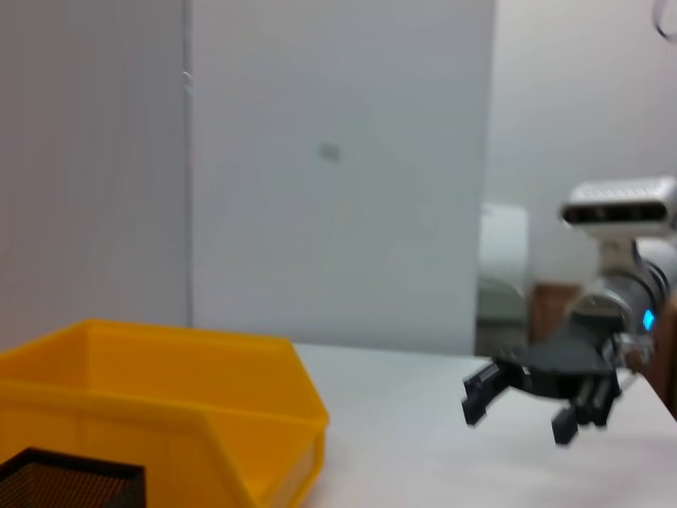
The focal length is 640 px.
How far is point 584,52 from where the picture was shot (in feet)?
7.467

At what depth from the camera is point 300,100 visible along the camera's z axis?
857 millimetres

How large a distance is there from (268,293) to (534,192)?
1.792 metres

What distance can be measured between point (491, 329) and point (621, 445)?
1.990 m

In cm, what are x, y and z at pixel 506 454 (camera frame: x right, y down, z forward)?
(15.3, 17.3, 56.8)

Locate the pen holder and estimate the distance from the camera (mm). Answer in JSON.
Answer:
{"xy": [63, 482], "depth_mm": 339}

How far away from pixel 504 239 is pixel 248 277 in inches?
76.29

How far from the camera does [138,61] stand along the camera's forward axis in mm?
750

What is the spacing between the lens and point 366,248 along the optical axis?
876 millimetres

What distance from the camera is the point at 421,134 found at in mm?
840

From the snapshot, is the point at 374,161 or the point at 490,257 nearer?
the point at 374,161

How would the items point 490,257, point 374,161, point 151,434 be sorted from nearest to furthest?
point 151,434, point 374,161, point 490,257

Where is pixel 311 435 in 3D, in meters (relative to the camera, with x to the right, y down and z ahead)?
(-0.015, 0.130, 0.470)

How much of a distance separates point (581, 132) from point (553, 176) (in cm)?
17.8

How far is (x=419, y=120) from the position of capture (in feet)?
2.746

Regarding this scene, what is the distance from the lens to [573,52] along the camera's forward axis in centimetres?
228.5

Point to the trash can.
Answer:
[160, 401]

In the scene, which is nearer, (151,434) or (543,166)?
(151,434)

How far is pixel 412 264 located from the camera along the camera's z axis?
34.25 inches
